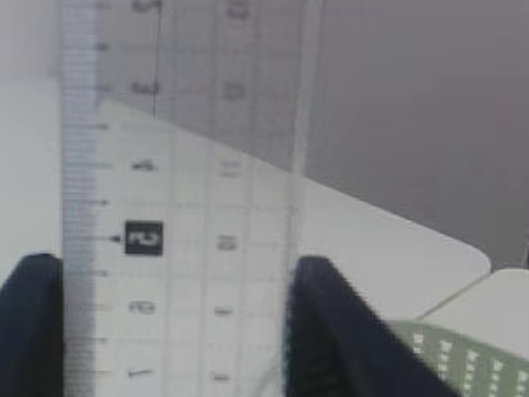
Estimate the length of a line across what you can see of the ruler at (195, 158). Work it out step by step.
Physical span ≈ 3.1 cm
Edges: (63, 158), (302, 158)
Span in pixels = 302 - 63 = 239 px
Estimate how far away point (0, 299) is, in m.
0.103
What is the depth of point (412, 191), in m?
1.286
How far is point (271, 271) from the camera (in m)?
0.118
